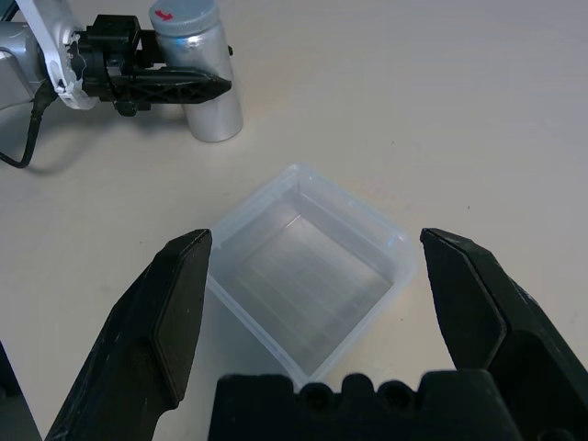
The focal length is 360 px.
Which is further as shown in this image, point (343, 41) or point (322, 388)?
point (343, 41)

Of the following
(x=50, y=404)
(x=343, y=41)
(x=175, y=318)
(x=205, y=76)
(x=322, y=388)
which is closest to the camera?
(x=322, y=388)

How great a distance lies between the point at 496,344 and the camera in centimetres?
7.8

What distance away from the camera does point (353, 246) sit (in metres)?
0.271

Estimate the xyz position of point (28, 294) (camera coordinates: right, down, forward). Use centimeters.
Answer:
(-19.8, 5.7, 27.8)

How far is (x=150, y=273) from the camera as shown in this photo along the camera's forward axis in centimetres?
9.4

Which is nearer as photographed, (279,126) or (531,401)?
(531,401)

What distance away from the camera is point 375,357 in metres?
0.220

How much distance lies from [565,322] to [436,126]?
0.650 feet

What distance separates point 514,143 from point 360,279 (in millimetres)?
196

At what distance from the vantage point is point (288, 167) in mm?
333

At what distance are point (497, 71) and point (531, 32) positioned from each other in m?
0.094

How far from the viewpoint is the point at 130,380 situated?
0.074 m

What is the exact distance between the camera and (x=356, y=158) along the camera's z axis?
32.9 cm

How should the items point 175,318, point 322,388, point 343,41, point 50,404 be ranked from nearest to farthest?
point 322,388 < point 175,318 < point 50,404 < point 343,41

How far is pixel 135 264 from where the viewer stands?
0.286 m

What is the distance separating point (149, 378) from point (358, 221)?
21.7 centimetres

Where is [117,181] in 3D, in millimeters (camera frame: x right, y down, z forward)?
(-164, -38, 351)

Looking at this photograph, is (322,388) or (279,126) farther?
(279,126)

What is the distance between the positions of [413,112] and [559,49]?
19.6cm

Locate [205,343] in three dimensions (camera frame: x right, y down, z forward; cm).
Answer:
(-5.3, 8.1, 23.9)

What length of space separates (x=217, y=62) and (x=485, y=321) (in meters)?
0.302

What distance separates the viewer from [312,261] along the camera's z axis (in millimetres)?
269
